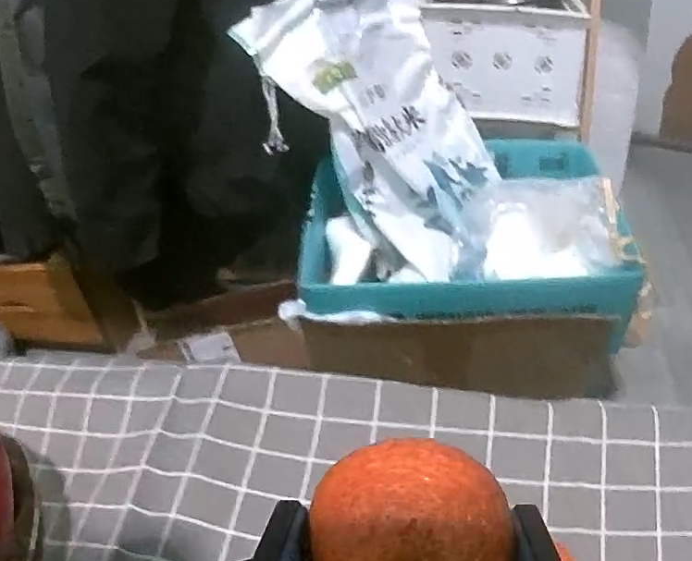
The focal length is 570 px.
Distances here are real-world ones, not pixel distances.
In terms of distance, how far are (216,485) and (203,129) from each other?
1.519 feet

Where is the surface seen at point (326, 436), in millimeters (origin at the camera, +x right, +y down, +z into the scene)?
(-15, 110, 394)

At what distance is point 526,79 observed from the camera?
706 mm

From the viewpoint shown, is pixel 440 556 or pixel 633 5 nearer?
pixel 440 556

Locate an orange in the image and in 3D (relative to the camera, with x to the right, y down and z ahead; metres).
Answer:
[411,543], at (0.011, 0.045, 0.089)

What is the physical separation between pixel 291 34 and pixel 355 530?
0.522 m

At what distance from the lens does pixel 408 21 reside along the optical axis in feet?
1.981

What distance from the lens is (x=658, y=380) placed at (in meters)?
0.852

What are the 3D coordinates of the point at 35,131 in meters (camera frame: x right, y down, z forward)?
(-0.386, -0.199, 0.622)

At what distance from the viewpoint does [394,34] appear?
603 millimetres

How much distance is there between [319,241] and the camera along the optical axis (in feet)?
2.133

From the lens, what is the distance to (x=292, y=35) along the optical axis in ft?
1.723

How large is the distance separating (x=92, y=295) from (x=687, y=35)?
1586mm

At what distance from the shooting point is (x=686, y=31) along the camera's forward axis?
4.181 feet

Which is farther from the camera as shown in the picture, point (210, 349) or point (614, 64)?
point (614, 64)

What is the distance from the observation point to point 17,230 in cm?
71.4

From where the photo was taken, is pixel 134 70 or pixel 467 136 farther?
pixel 467 136

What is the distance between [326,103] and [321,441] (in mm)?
324
